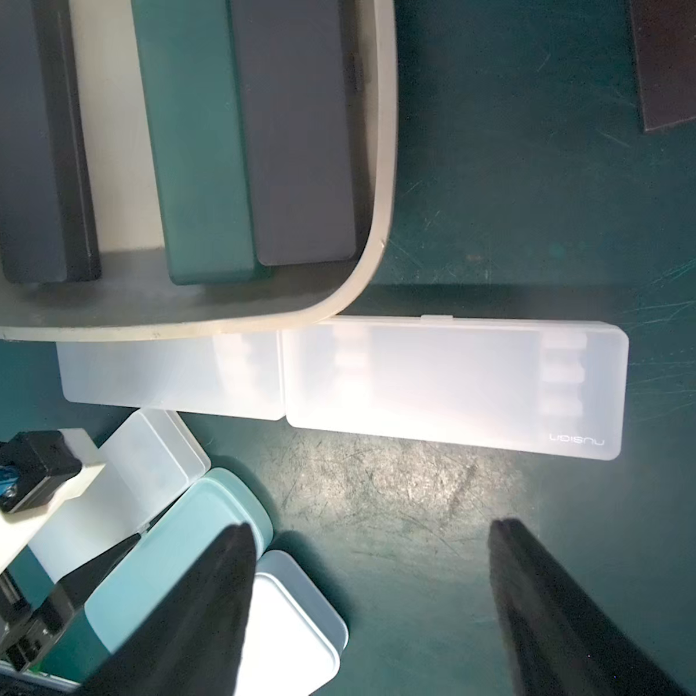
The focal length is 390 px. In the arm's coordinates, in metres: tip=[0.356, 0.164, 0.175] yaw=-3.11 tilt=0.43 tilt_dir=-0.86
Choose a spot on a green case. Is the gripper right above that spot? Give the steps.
Green case: pixel (183, 32)
Where the gripper would land: (437, 396)
Gap right in the picture ~ -0.153 m
Gap up in the picture ~ 0.199 m
Picture right, in the arm's axes = (cos(yaw), sin(yaw)) = (cos(-3.11), sin(-3.11)) = (-1.000, -0.032)
Picture up, in the arm's axes = (-sin(yaw), cos(yaw)) = (0.032, -1.000)
Move = gap right * picture right + gap up * picture up = -0.153 * (-1.000, -0.032) + 0.199 * (0.032, -1.000) = (0.159, -0.194) m
Goal = tip + move = (0.356, 0.164) + (0.159, -0.194) = (0.515, -0.030) m
Distance to move = sqrt(0.159**2 + (-0.194)**2) = 0.251 m
Lined up (within 0.02 m)? 0.251 >= 0.02, so no
